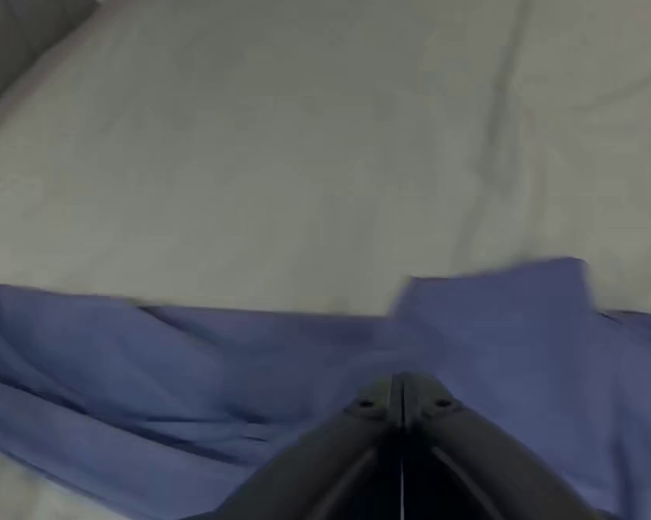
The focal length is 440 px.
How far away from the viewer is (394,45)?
18.72 inches

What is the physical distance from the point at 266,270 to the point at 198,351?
3.14 inches

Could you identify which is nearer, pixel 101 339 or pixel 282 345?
pixel 282 345

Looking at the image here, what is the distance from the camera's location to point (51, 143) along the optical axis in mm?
570

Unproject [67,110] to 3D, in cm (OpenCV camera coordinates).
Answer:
(-42.7, -22.3, 62.4)

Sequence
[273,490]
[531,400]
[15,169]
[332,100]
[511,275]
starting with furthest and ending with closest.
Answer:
[15,169] > [332,100] > [511,275] > [531,400] > [273,490]

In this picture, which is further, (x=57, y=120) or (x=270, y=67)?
(x=57, y=120)

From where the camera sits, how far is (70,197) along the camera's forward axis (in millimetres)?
469

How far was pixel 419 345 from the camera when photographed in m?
0.259

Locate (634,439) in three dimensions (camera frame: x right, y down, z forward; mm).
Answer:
(157, 103, 186)

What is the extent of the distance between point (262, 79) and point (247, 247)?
25.3 cm

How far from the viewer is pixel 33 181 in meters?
0.522

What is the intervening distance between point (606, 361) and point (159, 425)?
0.272 meters

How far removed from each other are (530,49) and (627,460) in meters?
0.417

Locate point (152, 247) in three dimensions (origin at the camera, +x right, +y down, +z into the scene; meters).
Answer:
(-0.155, -0.008, 0.382)

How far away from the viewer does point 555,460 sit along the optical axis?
19.5 cm

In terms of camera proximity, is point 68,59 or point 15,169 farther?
point 68,59

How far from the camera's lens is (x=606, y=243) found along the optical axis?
265 mm

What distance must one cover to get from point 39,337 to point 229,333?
19.0cm

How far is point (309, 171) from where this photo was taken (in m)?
0.383

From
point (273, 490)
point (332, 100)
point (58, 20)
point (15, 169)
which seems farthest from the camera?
point (58, 20)

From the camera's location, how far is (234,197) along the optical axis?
390mm

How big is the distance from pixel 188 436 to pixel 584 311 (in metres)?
0.252
